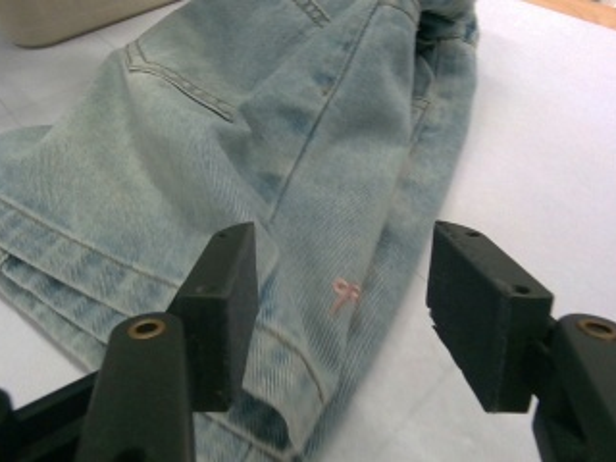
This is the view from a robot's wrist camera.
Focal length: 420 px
The range from the camera to the surface at (511,299) is 71 mm.
Of the two, the surface at (495,437) and the surface at (524,320), the farther is the surface at (495,437).
The extra depth of the surface at (183,95) over the surface at (453,253) is 136 mm.
Of the two, the surface at (516,195) and the surface at (312,357), the one nearest the camera is the surface at (312,357).
Measured point to point, the surface at (516,195) and the surface at (524,320) are 172 mm apart.
The distance separating the surface at (453,253) and the surface at (511,299) is roughly 20 mm.
